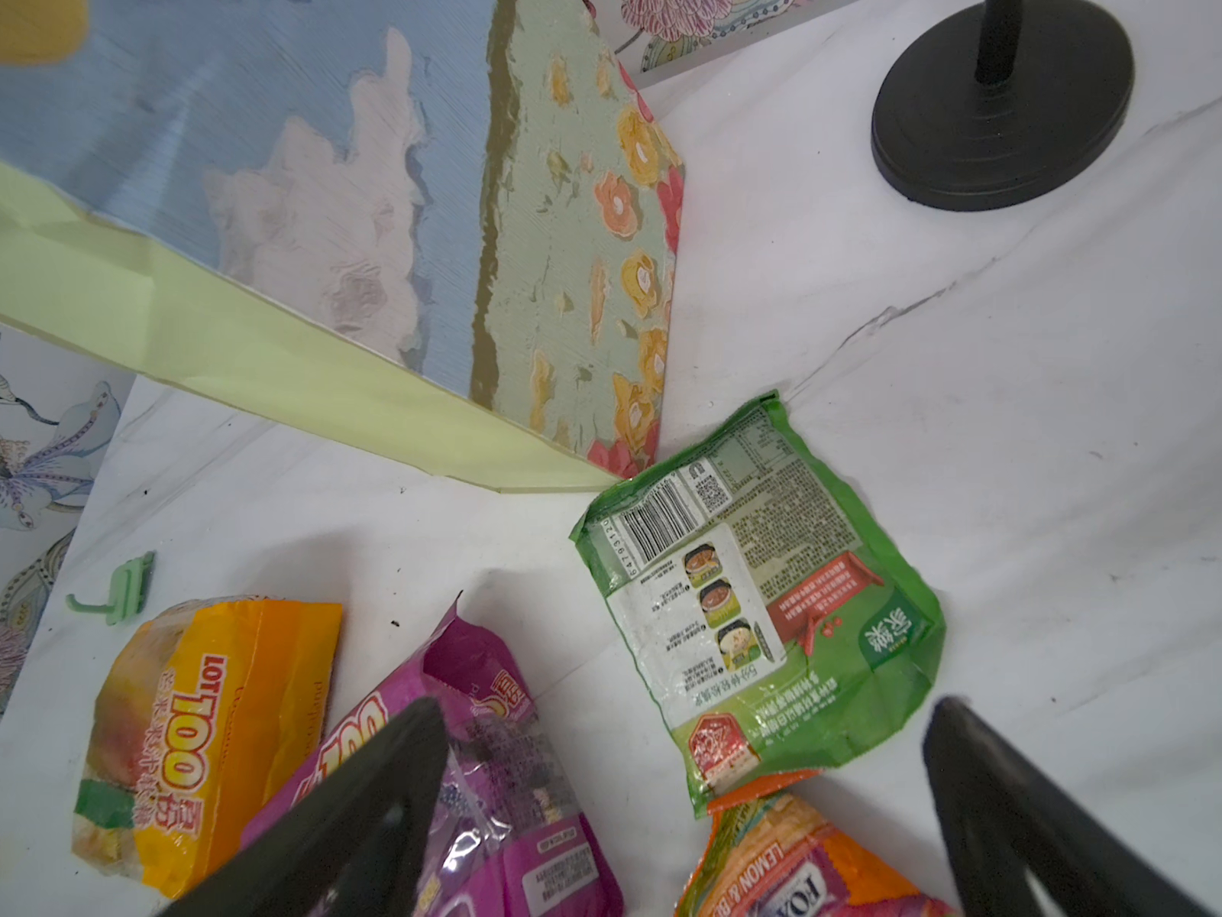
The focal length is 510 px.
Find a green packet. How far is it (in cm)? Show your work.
Position in the image: (778, 619)
Opposite edges: (633, 656), (890, 540)
Size in the image = √((890 - 633)² + (656 - 540)²) = 282 px
True size ≈ 12.3 cm
Depth = focal length · true size / size in the image = 510 · 12.3 / 282 = 22.2 cm
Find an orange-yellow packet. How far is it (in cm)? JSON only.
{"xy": [208, 708], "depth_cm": 27.1}
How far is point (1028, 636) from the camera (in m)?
0.197
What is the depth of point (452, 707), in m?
0.227
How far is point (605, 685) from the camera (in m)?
0.259
